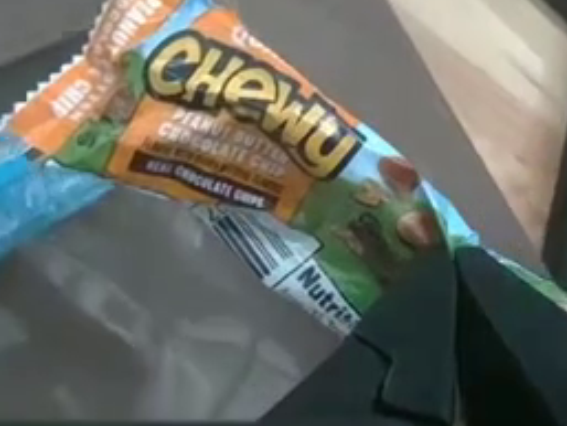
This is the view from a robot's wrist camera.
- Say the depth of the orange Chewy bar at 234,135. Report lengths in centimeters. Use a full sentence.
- Measured from the camera, the orange Chewy bar at 234,135 is 11.7 cm away.
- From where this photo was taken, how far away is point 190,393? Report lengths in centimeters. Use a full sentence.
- Point 190,393 has a depth from the camera of 22.0 cm.
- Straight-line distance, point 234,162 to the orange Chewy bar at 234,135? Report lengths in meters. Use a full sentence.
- A string stretched from point 234,162 to the orange Chewy bar at 234,135 would measure 0.004 m.
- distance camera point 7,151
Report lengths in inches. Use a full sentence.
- The camera is separated from point 7,151 by 7.4 in.
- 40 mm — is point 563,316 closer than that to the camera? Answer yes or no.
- no
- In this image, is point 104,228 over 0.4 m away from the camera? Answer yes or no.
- no
